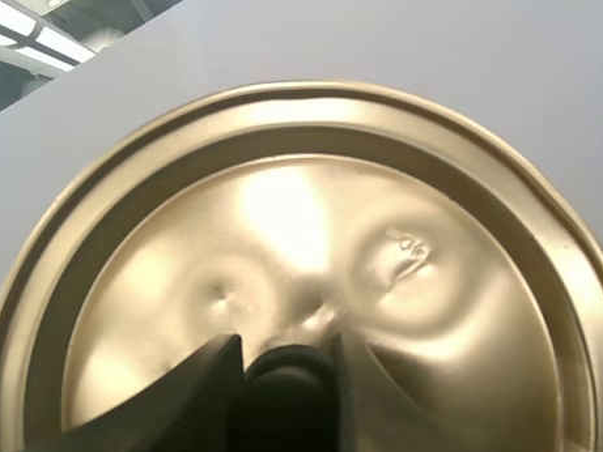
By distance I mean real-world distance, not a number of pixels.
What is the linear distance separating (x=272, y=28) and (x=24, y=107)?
167 mm

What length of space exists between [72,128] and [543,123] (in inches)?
13.57

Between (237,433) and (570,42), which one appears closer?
(237,433)

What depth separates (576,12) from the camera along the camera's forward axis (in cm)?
37.8

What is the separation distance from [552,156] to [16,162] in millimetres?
390

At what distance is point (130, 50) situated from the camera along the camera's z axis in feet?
1.099

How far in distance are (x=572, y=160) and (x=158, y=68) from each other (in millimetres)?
322

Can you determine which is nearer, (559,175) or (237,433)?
(237,433)

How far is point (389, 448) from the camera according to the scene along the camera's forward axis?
6.8 cm

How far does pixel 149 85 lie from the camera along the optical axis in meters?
0.339

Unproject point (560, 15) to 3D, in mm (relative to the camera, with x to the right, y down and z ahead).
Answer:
(200, -164, 377)

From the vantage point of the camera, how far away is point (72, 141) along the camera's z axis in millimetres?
340

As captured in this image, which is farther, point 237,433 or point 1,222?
point 1,222

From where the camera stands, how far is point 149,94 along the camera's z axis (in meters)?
0.339

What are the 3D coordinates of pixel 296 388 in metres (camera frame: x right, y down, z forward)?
(-0.001, 0.037, 0.115)

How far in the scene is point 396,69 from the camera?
0.365m

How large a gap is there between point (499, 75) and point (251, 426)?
351mm

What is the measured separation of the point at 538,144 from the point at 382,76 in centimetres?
14.1

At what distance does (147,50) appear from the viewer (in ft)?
1.102

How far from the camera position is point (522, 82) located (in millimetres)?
384

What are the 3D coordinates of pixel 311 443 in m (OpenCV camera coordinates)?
(0.002, 0.048, 0.113)
